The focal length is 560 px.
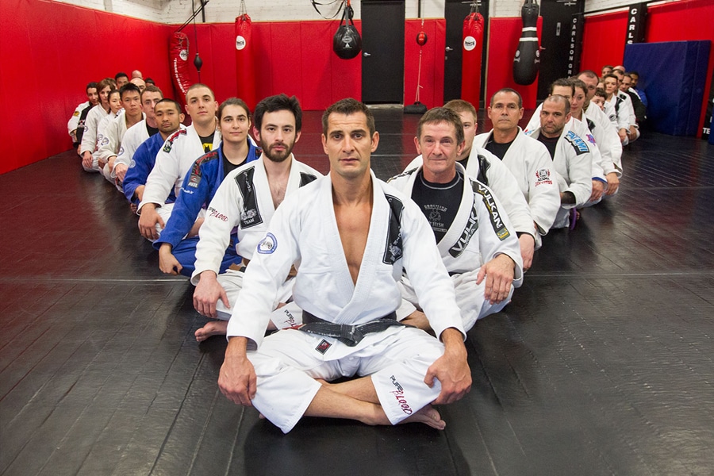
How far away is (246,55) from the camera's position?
1199 centimetres

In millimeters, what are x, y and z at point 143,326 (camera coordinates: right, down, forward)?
(-1021, 424, 2695)

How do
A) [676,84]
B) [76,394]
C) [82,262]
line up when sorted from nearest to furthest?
1. [76,394]
2. [82,262]
3. [676,84]

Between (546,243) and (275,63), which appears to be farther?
(275,63)

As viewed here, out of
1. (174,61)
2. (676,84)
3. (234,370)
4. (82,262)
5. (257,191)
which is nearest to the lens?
(234,370)

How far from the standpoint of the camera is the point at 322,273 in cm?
200

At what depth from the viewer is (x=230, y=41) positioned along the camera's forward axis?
12.8 metres

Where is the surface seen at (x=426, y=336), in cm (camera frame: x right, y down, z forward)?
(25, 35, 201)

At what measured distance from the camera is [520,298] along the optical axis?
3010 mm

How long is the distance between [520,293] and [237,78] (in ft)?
34.5

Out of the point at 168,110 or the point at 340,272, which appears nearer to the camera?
the point at 340,272

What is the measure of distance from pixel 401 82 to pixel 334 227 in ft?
39.3

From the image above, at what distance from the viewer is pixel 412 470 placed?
1703mm

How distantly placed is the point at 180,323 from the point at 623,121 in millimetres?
6969

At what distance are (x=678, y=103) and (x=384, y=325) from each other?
28.0 ft

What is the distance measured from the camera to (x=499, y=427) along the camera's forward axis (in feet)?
6.27

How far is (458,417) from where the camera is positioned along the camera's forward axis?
197cm

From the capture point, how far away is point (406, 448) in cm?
180

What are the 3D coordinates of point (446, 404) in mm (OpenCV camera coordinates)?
(326, 610, 2053)

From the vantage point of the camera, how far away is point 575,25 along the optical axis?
519 inches

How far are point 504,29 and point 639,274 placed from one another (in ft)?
34.9

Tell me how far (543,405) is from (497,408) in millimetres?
168

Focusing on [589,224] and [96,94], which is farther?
[96,94]
